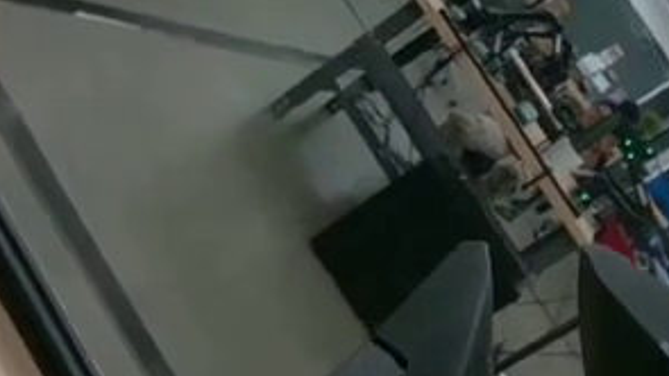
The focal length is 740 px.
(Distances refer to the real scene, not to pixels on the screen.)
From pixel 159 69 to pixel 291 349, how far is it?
1073 millimetres

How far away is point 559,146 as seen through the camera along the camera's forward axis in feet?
9.648

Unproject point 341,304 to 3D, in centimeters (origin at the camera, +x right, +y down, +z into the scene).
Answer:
(3.7, 42.4, 278.9)

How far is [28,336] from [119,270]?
1.569m

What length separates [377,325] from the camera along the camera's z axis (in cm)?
276.1

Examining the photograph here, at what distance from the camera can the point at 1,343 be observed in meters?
0.488

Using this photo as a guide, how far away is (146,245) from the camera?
215.0 cm

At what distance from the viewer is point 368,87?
3467mm

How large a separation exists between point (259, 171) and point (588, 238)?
131.2 cm

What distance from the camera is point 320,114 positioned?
11.841ft

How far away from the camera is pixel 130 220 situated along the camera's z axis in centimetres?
216.0

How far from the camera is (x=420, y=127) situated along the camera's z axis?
301.8 cm

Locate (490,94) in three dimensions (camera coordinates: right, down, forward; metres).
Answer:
(0.634, -0.381, 2.932)

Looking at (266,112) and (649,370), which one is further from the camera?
(266,112)

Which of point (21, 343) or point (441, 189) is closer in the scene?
point (21, 343)

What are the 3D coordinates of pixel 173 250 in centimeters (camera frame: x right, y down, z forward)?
(-44.0, 17.2, 223.9)

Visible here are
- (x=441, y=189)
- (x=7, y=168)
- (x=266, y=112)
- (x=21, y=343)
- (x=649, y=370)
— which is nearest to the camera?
(x=649, y=370)

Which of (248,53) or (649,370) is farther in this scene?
(248,53)

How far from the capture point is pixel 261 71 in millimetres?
3383

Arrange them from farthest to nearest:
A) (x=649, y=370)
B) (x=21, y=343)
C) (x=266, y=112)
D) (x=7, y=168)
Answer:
(x=266, y=112) → (x=7, y=168) → (x=21, y=343) → (x=649, y=370)

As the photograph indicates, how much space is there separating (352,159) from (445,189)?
0.987 meters

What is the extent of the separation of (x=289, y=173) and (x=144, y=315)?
45.33 inches
